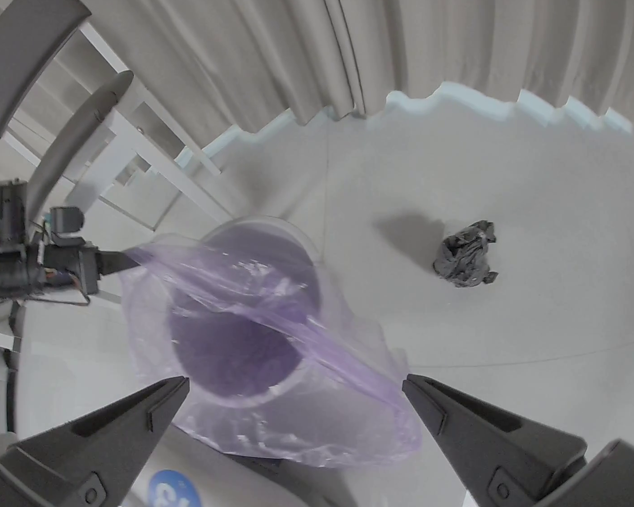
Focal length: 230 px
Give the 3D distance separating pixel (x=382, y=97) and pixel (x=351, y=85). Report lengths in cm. 9.2 centimeters
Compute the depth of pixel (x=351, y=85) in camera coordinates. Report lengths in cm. 54.9 centimeters
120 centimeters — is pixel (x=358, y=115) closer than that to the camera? yes
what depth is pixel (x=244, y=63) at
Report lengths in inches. 21.8 inches
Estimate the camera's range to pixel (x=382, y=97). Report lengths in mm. 572 millimeters
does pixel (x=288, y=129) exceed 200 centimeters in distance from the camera no
